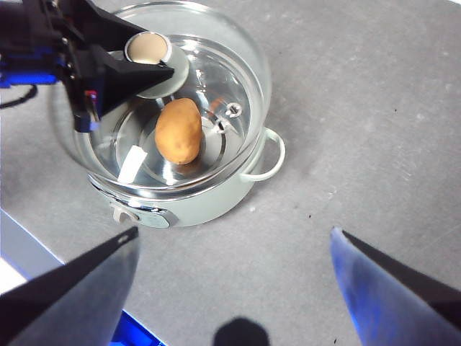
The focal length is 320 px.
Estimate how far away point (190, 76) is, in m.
0.45
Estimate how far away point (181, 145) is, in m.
0.42
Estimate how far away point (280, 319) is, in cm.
43.2
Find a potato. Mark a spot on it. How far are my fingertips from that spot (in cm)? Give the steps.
Where the fingertips would meet: at (235, 234), depth ≈ 13.4 cm
Potato: at (178, 127), depth ≈ 42.3 cm
Ahead = object depth - fingertip depth = 42.3 - 13.4 = 28.9 cm
Right of the fingertips ≈ -7.5 cm
Down from the fingertips ≈ -8.3 cm
Total distance = √(ahead² + right² + down²) = √(28.9² + (-7.5)² + (-8.3)²) = 31.0 cm
